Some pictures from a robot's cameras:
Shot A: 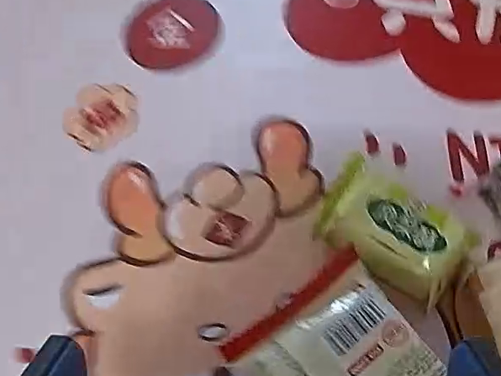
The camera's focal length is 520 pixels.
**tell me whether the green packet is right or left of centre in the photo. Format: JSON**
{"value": "right"}

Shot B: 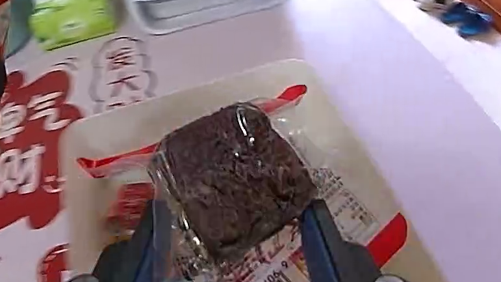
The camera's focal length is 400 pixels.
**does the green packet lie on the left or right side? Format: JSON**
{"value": "left"}

